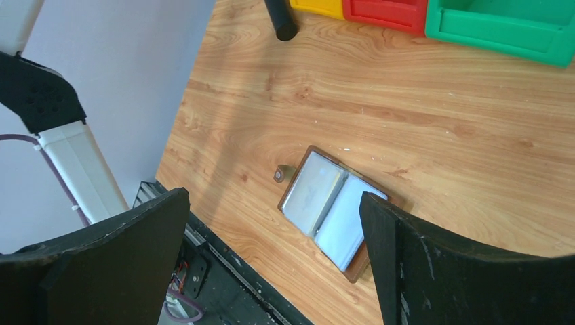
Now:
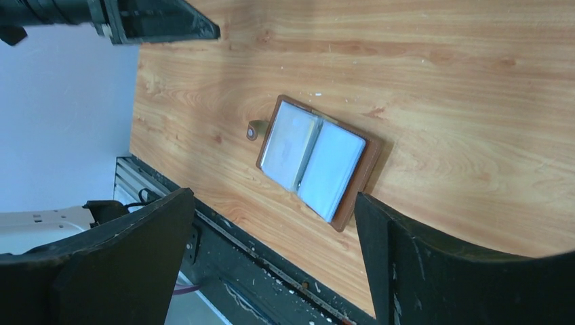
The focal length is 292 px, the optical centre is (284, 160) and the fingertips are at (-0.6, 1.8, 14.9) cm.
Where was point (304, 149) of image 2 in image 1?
[327, 197]
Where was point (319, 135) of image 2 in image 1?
[343, 186]
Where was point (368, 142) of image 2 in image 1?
[390, 198]
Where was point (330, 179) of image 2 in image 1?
[349, 230]
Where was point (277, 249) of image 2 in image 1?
[285, 294]
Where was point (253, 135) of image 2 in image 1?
[280, 178]
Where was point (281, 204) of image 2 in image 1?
[296, 248]
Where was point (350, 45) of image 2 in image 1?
[381, 110]
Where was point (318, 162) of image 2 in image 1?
[339, 212]
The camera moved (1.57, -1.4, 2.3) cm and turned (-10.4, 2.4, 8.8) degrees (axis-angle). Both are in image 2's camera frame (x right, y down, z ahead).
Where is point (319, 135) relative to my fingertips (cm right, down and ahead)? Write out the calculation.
Same point in image 1: (343, 186)
Lens distortion: small
Corrected for the turn = (343, 186) rotated by (10.4, -2.4, -8.8) degrees = (330, 125)
Shift in x = 330 - 319 = 11 px
Pixels from centre = 330 - 284 = 46 px
Depth = (focal length · move right - pixels from centre · move ahead) / shift = (292 · 1.57 - 46 · 2.3) / 11 = (458.44 - 105.8) / 11 = 352.64 / 11 = 32.1 cm
Right of the camera = (x - centre x) · depth / focal length = (319 - 284) · 32.1 / 292 = 3.8 cm
Down from the camera = (y - centre y) · depth / focal length = (135 - 160) · 32.1 / 292 = -2.7 cm
Offset = (right, down, depth) - fingertips = (3.8, -2.7, 32.1) - (-0.6, 1.8, 14.9) = (4.4, -4.5, 17.2) cm
Between the fingers? no
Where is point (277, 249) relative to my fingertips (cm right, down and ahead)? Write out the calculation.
Same point in image 1: (285, 294)
Lens distortion: small
Corrected for the turn = (285, 294) rotated by (10.4, -2.4, -8.8) degrees = (288, 234)
Shift in y = 234 - 249 = -15 px
Pixels from centre = 234 - 160 = 74 px
Depth = (focal length · move down - pixels from centre · move ahead) / shift = (292 · (-1.4) - 74 · 2.3) / (-15) = (-408.8 - 170.2) / (-15) = -579 / (-15) = 38.6 cm
Right of the camera = (x - centre x) · depth / focal length = (277 - 284) · 38.6 / 292 = -0.9 cm
Down from the camera = (y - centre y) · depth / focal length = (249 - 160) · 38.6 / 292 = 11.8 cm
Offset = (right, down, depth) - fingertips = (-0.9, 11.8, 38.6) - (-0.6, 1.8, 14.9) = (-0.3, 10.0, 23.7) cm
Between the fingers? no
